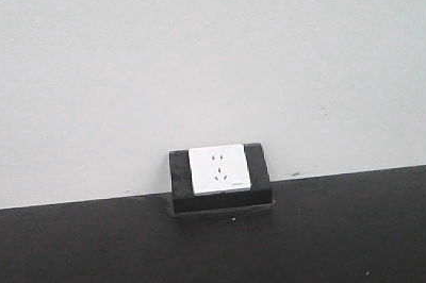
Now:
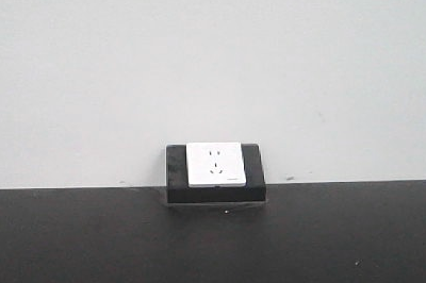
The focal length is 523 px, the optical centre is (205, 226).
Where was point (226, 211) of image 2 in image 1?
[233, 217]
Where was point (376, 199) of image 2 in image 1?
[383, 191]
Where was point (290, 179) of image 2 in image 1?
[296, 174]
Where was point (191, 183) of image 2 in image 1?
[196, 191]
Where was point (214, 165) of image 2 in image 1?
[218, 171]
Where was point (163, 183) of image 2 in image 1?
[169, 190]
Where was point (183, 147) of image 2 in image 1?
[186, 153]
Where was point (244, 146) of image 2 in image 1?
[247, 147]
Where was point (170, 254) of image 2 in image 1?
[182, 273]
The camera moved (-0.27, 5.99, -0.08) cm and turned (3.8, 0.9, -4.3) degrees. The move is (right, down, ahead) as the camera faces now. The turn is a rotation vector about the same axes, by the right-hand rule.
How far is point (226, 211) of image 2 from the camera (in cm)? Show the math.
Match in image 1: (233, 217)
Lens distortion: small
Corrected for the turn = (233, 217) rotated by (-3.8, -0.9, 4.3) degrees = (224, 253)
Shift in y = 253 - 211 = 42 px
Pixels from centre = 253 - 226 = 27 px
Depth = (focal length × move down - pixels from centre × move ahead) / shift = (523 × 5.99 - 27 × (-0.08)) / 42 = (3132.77 - (-2.16)) / 42 = 3134.93 / 42 = 74.6 cm
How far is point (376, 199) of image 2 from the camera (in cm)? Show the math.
Match in image 1: (383, 191)
Lens distortion: small
Corrected for the turn = (383, 191) rotated by (-3.8, -0.9, 4.3) degrees = (374, 239)
Shift in y = 239 - 199 = 40 px
Pixels from centre = 239 - 226 = 13 px
Depth = (focal length × move down - pixels from centre × move ahead) / shift = (523 × 5.99 - 13 × (-0.08)) / 40 = (3132.77 - (-1.04)) / 40 = 3133.81 / 40 = 78.3 cm
